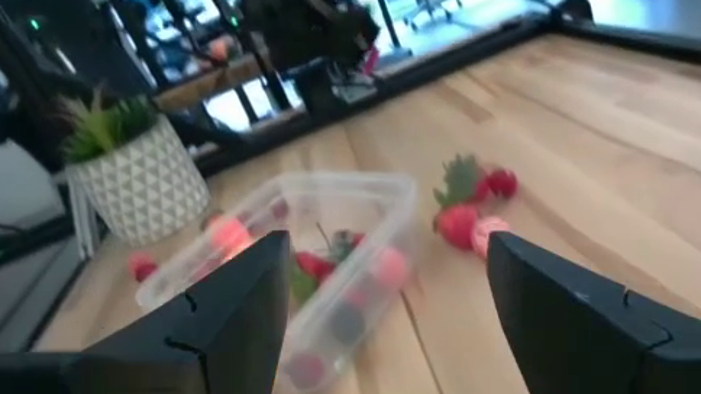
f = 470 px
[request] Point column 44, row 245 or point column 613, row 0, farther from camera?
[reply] Point column 613, row 0.
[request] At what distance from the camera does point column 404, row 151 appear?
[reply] 55.7 cm.
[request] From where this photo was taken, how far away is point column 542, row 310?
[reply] 8.3 cm.
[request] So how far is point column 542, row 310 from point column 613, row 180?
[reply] 33.1 cm.
